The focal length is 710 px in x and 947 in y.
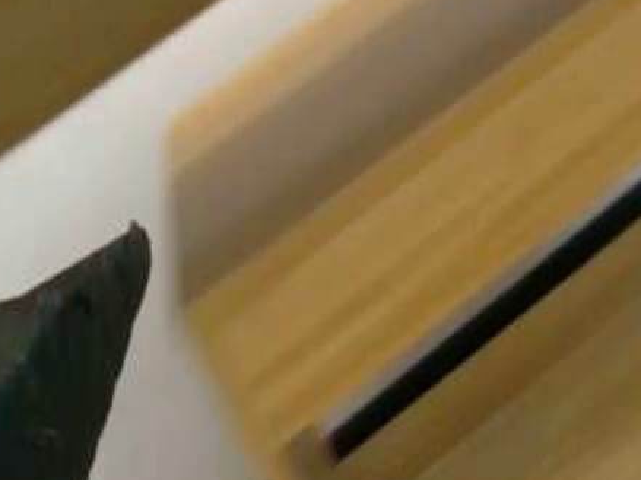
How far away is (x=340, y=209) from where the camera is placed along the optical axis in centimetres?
40.9

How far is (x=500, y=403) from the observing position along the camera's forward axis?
0.83 meters

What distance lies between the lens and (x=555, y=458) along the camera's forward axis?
740 millimetres

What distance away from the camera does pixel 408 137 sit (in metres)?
0.41

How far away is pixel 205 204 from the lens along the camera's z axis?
0.52m

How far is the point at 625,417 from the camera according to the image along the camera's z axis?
73.0 centimetres

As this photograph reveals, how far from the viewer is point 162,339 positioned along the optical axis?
3.047 feet

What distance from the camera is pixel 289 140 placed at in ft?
1.72
